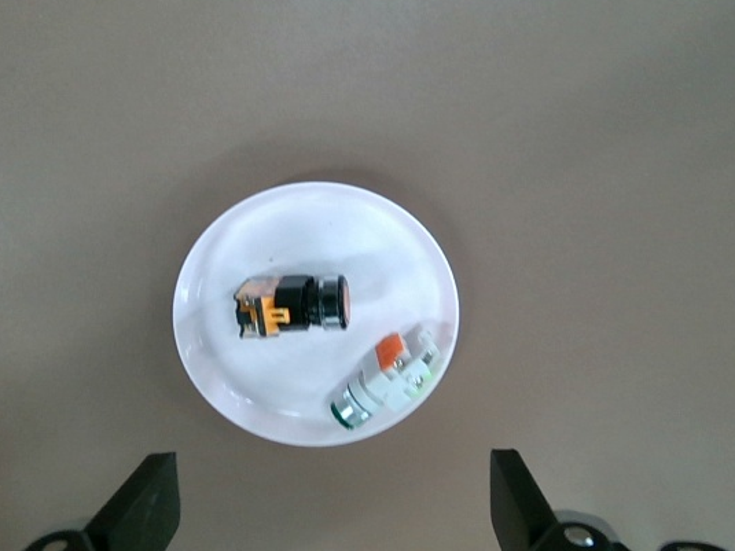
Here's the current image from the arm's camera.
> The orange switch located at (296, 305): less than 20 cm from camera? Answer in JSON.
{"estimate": false}
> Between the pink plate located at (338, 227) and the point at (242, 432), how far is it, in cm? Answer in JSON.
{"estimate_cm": 16.8}
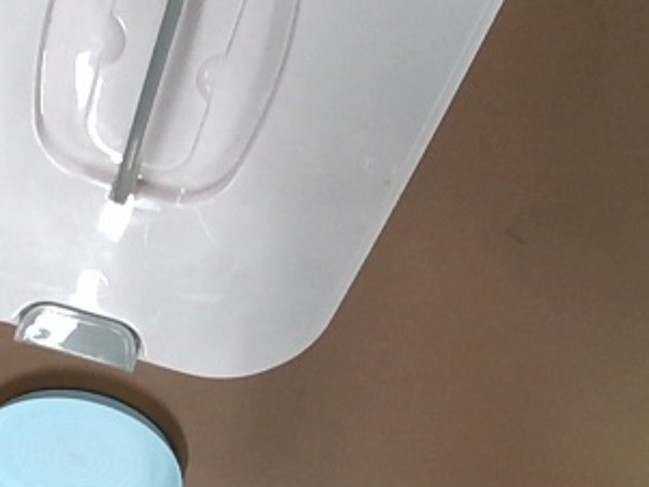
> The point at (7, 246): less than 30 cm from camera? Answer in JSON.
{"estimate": false}
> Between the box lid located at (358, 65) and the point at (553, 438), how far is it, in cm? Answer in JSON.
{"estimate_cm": 43.8}
